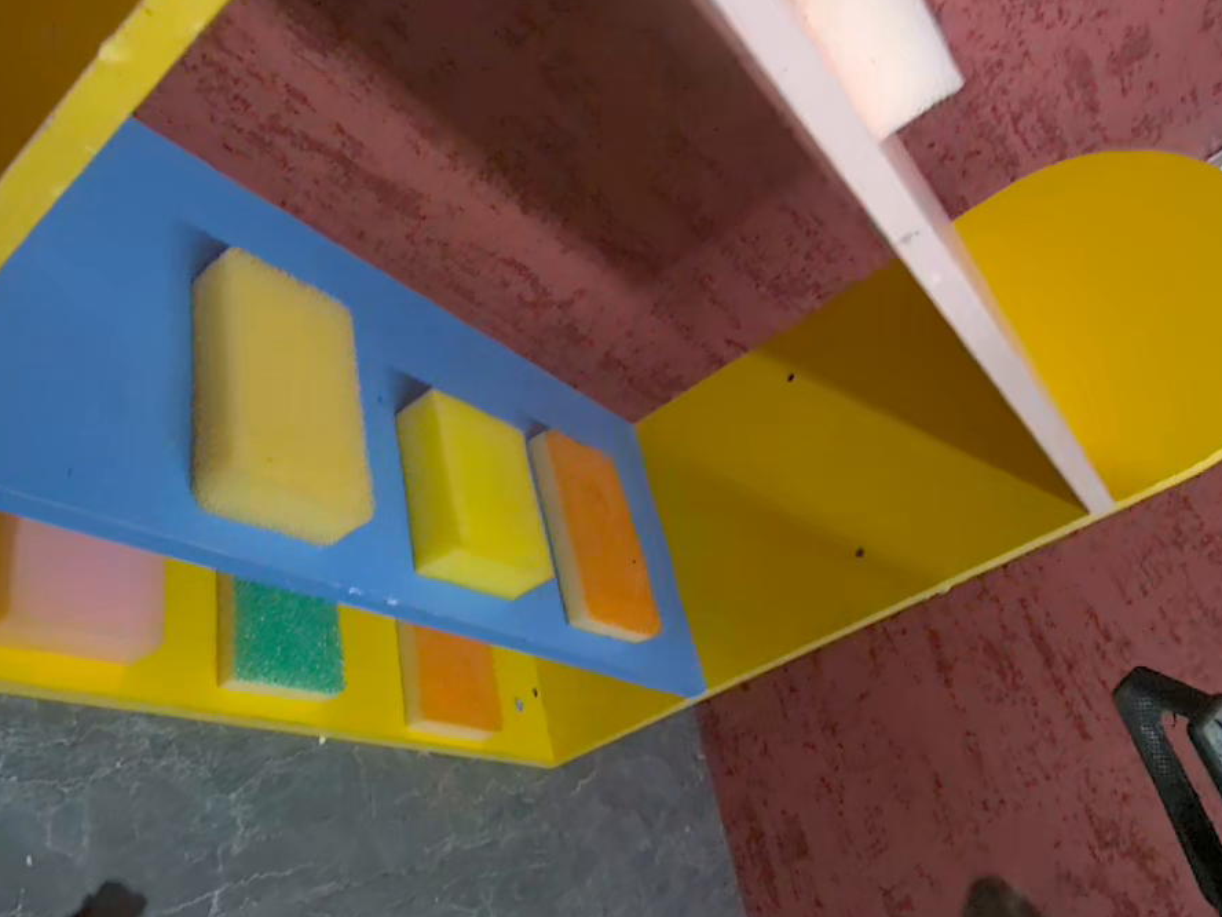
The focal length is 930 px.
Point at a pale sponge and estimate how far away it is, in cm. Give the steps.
Location: (278, 422)
Edges: (283, 271), (283, 532)
Span in the image = 532 - 271 = 261 px
True span ≈ 11.3 cm
Depth = focal length · true span / span in the image = 930 · 11.3 / 261 = 40.3 cm
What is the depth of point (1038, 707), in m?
0.766
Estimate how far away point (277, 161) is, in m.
0.607
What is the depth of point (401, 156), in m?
0.618
